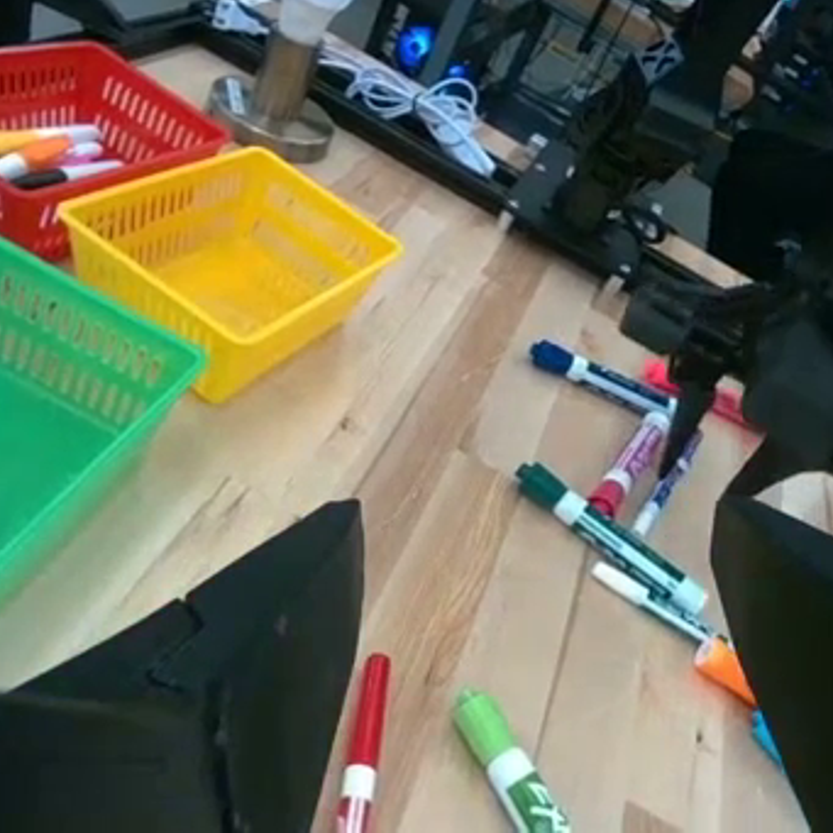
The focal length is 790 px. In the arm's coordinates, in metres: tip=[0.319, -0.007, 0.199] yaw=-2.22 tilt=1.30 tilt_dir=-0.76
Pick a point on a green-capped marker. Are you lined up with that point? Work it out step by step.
Green-capped marker: pixel (526, 797)
Spot straight below the gripper: below the image
Gap right in the image ~ 0.090 m
Gap up in the image ~ 0.071 m
Image right, in the arm's axes = (cos(yaw), sin(yaw)) = (cos(-2.22), sin(-2.22)) = (-0.605, -0.797)
Image up, in the arm's axes = (-sin(yaw), cos(yaw)) = (0.797, -0.605)
Move = gap right * image right + gap up * image up = 0.090 * (-0.605, -0.797) + 0.071 * (0.797, -0.605) = (0.002, -0.115) m
Target = tip + move = (0.319, -0.007) + (0.002, -0.115) = (0.321, -0.122) m
Distance to move = sqrt(0.002**2 + (-0.115)**2) = 0.115 m
Lined up (within 0.02 m)? 0.115 >= 0.02, so no
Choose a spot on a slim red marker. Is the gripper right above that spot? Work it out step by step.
Slim red marker: pixel (357, 792)
Spot straight below the gripper: below the image
Gap right in the image ~ 0.027 m
Gap up in the image ~ 0.062 m
Image right, in the arm's axes = (cos(yaw), sin(yaw)) = (cos(-2.22), sin(-2.22)) = (-0.605, -0.797)
Image up, in the arm's axes = (-sin(yaw), cos(yaw)) = (0.797, -0.605)
Move = gap right * image right + gap up * image up = 0.027 * (-0.605, -0.797) + 0.062 * (0.797, -0.605) = (0.033, -0.059) m
Target = tip + move = (0.319, -0.007) + (0.033, -0.059) = (0.352, -0.066) m
Distance to move = sqrt(0.033**2 + (-0.059)**2) = 0.068 m
Lined up (within 0.02 m)? 0.068 >= 0.02, so no
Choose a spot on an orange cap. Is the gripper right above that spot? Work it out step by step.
Orange cap: pixel (709, 660)
Spot straight below the gripper: below the image
Gap right in the image ~ 0.200 m
Gap up in the image ~ 0.165 m
Image right, in the arm's axes = (cos(yaw), sin(yaw)) = (cos(-2.22), sin(-2.22)) = (-0.605, -0.797)
Image up, in the arm's axes = (-sin(yaw), cos(yaw)) = (0.797, -0.605)
Move = gap right * image right + gap up * image up = 0.200 * (-0.605, -0.797) + 0.165 * (0.797, -0.605) = (0.011, -0.259) m
Target = tip + move = (0.319, -0.007) + (0.011, -0.259) = (0.330, -0.266) m
Distance to move = sqrt(0.011**2 + (-0.259)**2) = 0.259 m
Lined up (within 0.02 m)? 0.259 >= 0.02, so no
